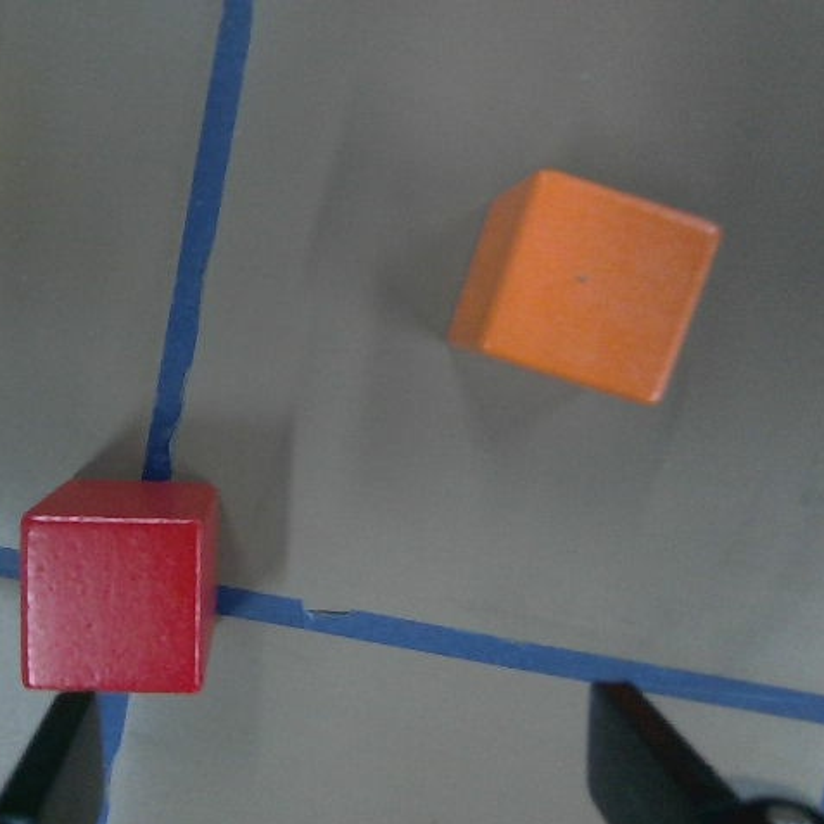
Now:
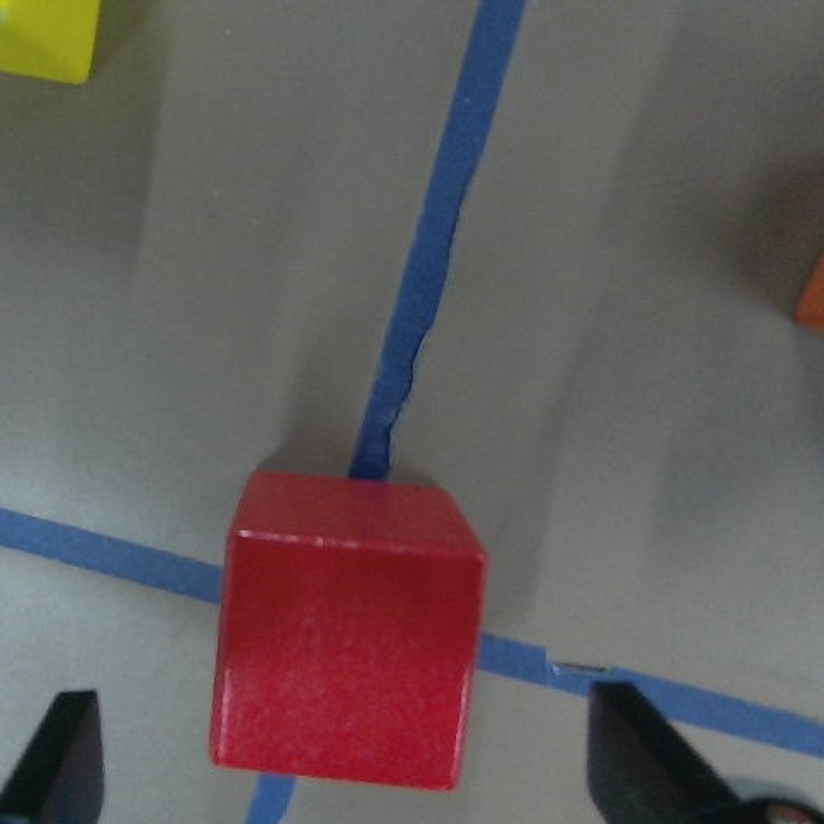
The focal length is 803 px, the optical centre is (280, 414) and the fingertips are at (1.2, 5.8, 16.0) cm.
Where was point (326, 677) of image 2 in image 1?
[98, 615]
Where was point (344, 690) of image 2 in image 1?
[112, 623]
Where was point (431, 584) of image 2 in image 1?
[165, 544]
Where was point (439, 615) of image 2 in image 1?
[174, 565]
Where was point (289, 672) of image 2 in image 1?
[72, 615]
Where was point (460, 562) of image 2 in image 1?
[183, 526]
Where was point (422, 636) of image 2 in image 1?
[163, 581]
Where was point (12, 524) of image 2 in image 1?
out of view
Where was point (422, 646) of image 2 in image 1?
[164, 588]
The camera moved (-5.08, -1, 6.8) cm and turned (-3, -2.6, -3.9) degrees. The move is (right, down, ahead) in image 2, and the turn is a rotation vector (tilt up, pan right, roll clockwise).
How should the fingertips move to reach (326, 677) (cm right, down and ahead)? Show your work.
Match in image 1: (98, 615)
Lens distortion: small
Without the rotation = (98, 615) rotated by (3, 2.6, 3.9) degrees = (126, 558)
Disparity in x = 126 - 326 = -200 px
Pixels from centre = 126 - 280 = -154 px
Depth = (focal length * move right - pixels from centre * move ahead) / disparity = (803 * (-5.08) - (-154) * 6.8) / (-200) = (-4079.24 - (-1047.2)) / (-200) = -3032.04 / (-200) = 15.2 cm
Right of the camera = (x - centre x) * depth / focal length = (326 - 280) * 15.2 / 803 = 0.9 cm
Down from the camera = (y - centre y) * depth / focal length = (677 - 414) * 15.2 / 803 = 5.0 cm
Offset = (right, down, depth) - fingertips = (0.9, 5.0, 15.2) - (1.2, 5.8, 16.0) = (-0.3, -0.8, -0.8) cm
Would closing now pinch that exact spot? yes
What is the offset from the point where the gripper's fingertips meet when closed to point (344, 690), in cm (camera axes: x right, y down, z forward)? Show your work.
Match in image 1: (112, 623)
Lens distortion: small
Without the rotation = (112, 623) rotated by (3, 2.6, 3.9) degrees = (139, 567)
Disparity in x = 139 - 344 = -205 px
Pixels from centre = 139 - 280 = -141 px
Depth = (focal length * move right - pixels from centre * move ahead) / disparity = (803 * (-5.08) - (-141) * 6.8) / (-205) = (-4079.24 - (-958.8)) / (-205) = -3120.44 / (-205) = 15.2 cm
Right of the camera = (x - centre x) * depth / focal length = (344 - 280) * 15.2 / 803 = 1.2 cm
Down from the camera = (y - centre y) * depth / focal length = (690 - 414) * 15.2 / 803 = 5.2 cm
Offset = (right, down, depth) - fingertips = (1.2, 5.2, 15.2) - (1.2, 5.8, 16.0) = (0.0, -0.6, -0.8) cm
Would closing now pinch that exact spot? yes
